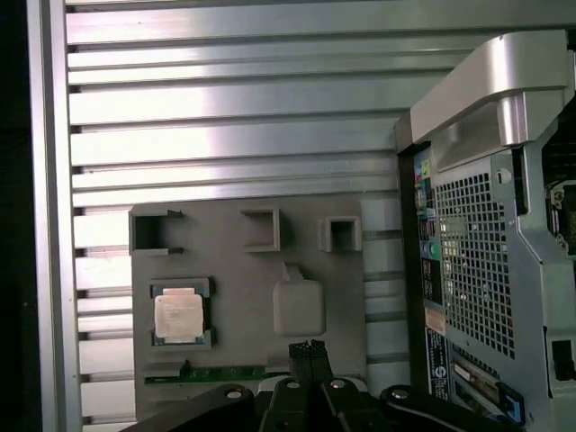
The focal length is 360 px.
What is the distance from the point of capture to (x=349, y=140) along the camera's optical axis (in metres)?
0.35

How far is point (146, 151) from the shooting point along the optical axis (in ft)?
1.13

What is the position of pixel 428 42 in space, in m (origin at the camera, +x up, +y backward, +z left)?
(0.177, -0.354, -0.143)

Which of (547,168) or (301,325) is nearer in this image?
(301,325)

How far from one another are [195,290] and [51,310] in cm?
14.4

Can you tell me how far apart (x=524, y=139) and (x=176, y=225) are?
0.28 metres

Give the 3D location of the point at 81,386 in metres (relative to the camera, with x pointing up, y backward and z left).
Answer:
(-0.159, -0.336, 0.195)

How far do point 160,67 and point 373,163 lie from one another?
0.749 feet

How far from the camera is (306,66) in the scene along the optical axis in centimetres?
35.1

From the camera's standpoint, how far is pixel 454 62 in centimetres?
35.4

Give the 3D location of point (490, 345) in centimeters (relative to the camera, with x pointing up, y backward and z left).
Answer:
(-8.0, -22.5, -13.0)

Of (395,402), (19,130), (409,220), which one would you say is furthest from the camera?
(19,130)

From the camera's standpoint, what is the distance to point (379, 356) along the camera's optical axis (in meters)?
0.34

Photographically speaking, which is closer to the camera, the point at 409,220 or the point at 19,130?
the point at 409,220

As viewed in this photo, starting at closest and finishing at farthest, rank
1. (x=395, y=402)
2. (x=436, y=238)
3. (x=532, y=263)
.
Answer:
(x=395, y=402) → (x=532, y=263) → (x=436, y=238)

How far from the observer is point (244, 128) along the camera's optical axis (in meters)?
0.35

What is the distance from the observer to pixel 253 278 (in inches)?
13.26

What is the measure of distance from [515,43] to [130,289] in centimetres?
34.8

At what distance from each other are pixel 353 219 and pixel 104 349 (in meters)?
0.26

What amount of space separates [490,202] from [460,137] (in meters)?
0.07

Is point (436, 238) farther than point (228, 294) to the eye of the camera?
No

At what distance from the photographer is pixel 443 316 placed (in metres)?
0.29

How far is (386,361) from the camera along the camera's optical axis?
13.50 inches
